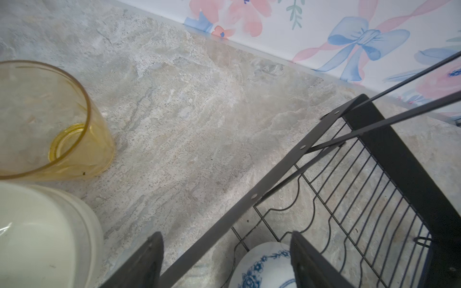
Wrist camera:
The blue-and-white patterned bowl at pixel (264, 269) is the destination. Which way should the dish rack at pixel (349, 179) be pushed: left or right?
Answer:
left
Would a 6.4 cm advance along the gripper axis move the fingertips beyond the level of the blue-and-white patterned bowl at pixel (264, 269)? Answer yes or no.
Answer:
yes
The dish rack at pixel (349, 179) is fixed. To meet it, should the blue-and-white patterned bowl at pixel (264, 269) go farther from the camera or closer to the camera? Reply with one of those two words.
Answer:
farther
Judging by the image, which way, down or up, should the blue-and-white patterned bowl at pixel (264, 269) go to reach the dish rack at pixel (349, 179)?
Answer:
up
